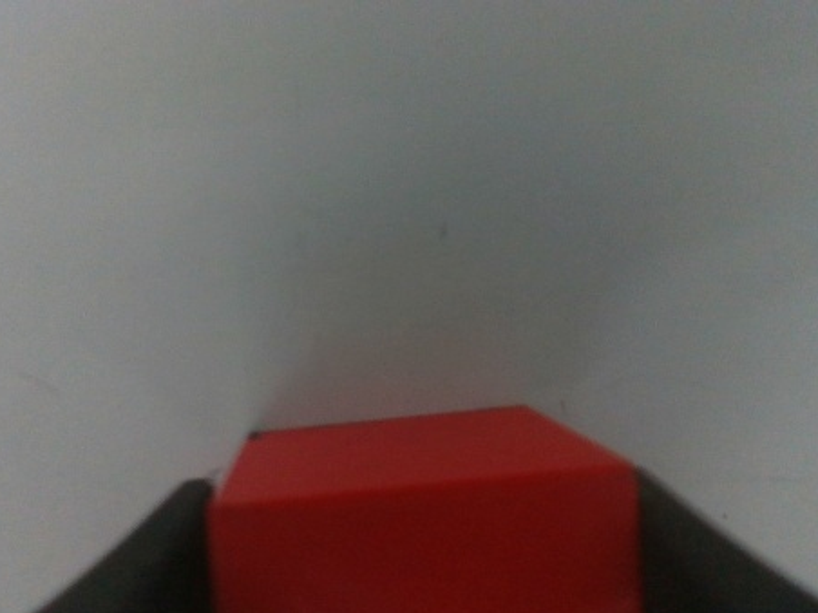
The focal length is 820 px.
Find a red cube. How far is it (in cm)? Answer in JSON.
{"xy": [428, 532], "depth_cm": 10.1}
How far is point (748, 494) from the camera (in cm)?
15.3
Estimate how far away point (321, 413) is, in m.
0.146
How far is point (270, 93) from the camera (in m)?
0.143
